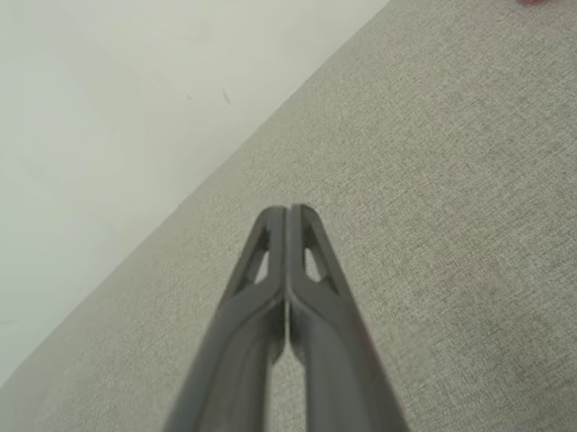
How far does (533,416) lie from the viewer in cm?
15.4

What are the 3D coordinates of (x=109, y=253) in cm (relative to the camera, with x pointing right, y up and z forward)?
(-28.8, -5.9, 78.7)

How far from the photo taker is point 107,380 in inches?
15.41

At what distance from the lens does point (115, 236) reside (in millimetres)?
770

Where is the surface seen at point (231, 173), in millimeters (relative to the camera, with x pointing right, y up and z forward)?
(-54, 41, 458)

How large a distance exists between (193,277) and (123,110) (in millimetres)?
367

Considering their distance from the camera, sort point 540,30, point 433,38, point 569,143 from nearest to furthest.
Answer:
point 569,143 < point 540,30 < point 433,38

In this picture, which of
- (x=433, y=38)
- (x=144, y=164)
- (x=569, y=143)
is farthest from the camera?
(x=144, y=164)

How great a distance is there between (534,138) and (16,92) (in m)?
0.643

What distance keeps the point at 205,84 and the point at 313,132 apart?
12.54 inches

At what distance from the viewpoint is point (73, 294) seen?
83.1cm

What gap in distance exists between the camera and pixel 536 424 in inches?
5.99

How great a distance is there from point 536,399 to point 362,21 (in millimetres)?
544

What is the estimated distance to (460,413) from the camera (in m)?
0.171

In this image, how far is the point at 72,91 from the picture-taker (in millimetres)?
637

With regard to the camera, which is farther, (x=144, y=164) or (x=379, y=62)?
(x=144, y=164)

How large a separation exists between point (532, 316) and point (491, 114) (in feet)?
0.353

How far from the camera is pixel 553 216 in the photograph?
0.181 metres

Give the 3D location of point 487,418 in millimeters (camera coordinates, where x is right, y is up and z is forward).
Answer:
(68, -70, 164)

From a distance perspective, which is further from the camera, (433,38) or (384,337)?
(433,38)

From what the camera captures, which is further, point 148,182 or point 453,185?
point 148,182

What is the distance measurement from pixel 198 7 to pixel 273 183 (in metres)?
0.332

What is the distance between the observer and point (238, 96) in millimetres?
651
